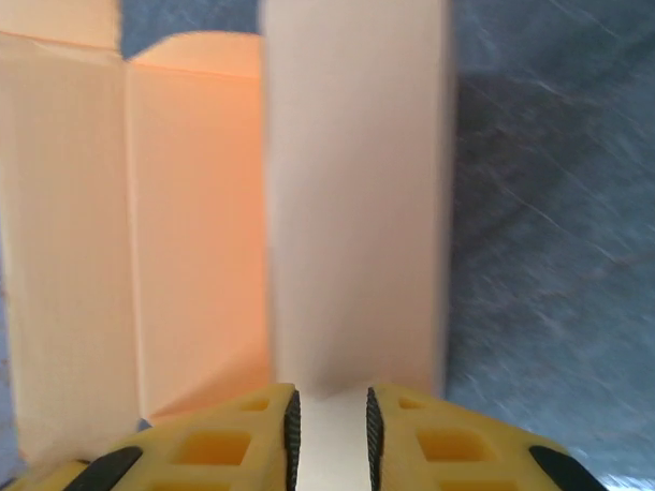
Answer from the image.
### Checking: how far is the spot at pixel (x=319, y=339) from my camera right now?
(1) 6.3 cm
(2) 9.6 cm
2

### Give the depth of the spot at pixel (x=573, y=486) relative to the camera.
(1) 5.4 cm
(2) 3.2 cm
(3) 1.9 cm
1

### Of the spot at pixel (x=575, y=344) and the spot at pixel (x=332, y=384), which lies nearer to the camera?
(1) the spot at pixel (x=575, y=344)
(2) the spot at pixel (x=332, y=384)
2

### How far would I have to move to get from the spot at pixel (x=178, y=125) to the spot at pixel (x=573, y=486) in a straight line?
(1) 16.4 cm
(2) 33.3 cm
1

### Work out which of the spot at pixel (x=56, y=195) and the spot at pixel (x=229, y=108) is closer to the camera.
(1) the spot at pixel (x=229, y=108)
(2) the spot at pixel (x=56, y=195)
2

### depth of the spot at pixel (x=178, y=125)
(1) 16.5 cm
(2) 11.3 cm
1

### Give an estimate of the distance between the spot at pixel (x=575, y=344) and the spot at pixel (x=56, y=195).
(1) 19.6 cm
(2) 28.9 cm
1

